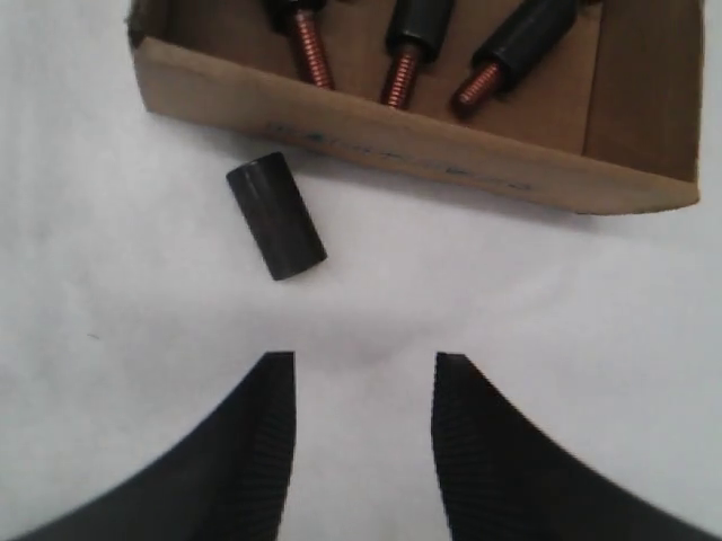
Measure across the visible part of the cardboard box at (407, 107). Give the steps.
Physical size ~ 15.5 cm
Edges: (147, 107), (700, 107)
Apparent size = 700 - 147 = 553 px
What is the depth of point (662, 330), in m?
0.220
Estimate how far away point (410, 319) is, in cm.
18.9
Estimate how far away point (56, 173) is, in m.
0.157
